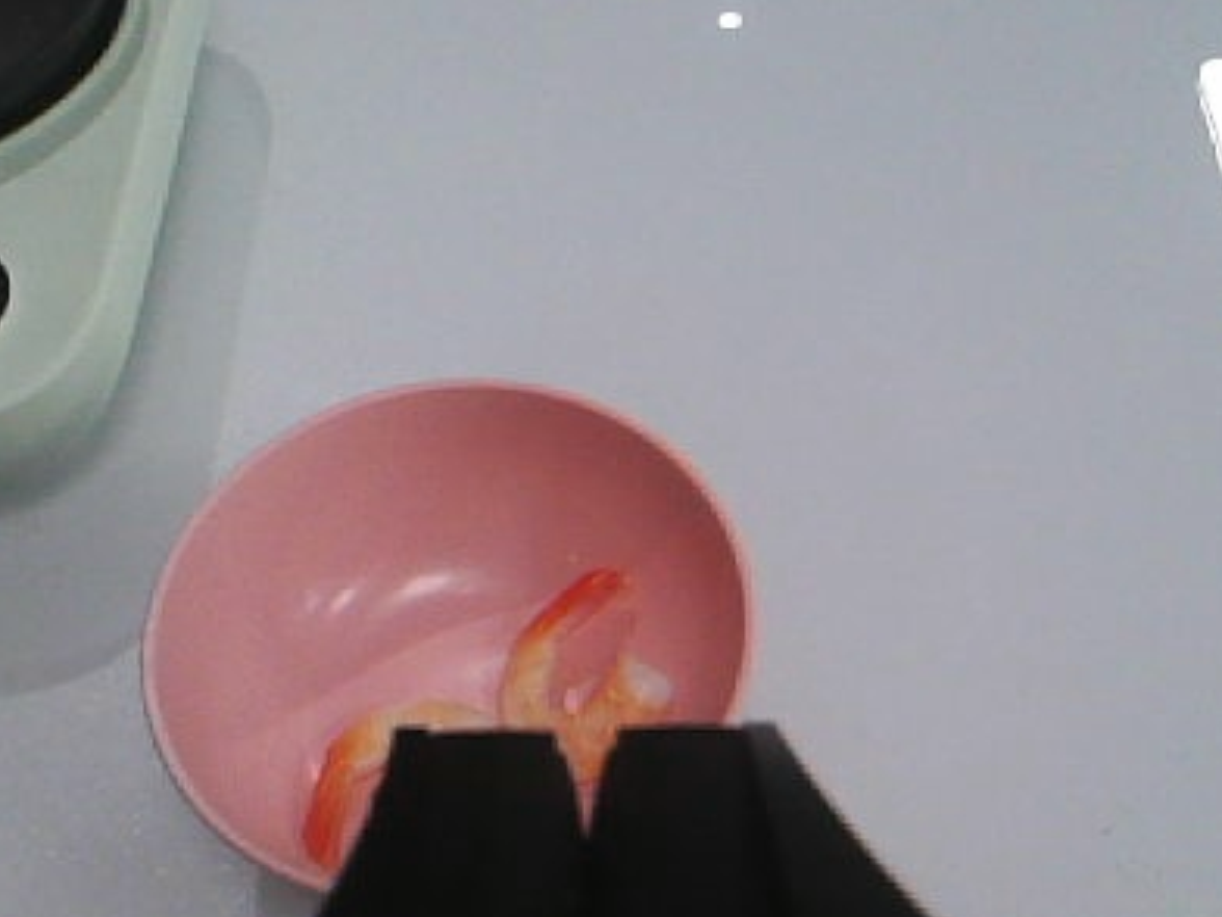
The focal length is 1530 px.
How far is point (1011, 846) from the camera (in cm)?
36.2
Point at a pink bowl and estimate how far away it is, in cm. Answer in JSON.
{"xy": [363, 572], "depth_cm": 39.4}
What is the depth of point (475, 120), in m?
0.532
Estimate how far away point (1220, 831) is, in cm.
36.2
